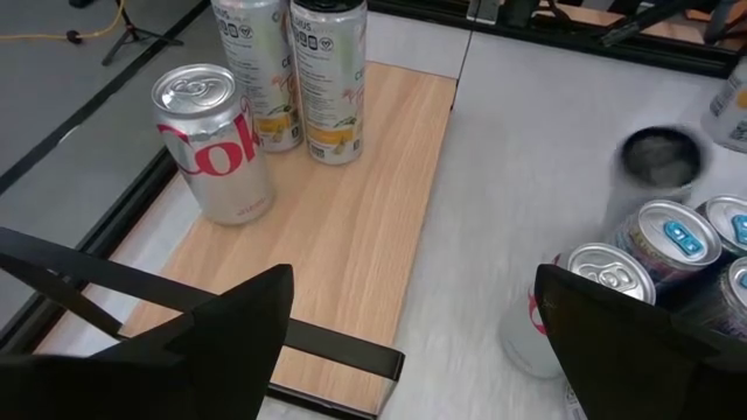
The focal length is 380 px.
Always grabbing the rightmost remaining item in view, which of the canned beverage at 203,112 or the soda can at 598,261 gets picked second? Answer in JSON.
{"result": "the canned beverage"}
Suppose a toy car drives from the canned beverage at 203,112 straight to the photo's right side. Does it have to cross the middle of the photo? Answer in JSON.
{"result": "yes"}
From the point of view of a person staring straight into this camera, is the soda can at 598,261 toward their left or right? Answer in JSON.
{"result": "left"}
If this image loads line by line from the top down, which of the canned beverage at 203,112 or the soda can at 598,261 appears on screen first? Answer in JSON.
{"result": "the canned beverage"}
